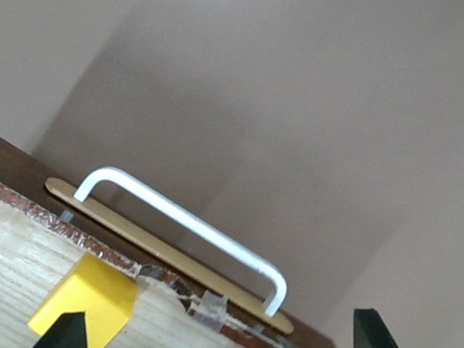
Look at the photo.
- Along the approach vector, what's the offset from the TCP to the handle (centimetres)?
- 14.9 centimetres
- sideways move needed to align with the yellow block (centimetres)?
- left 9.0 centimetres
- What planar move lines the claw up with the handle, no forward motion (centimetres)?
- left 6.7 centimetres and up 2.0 centimetres
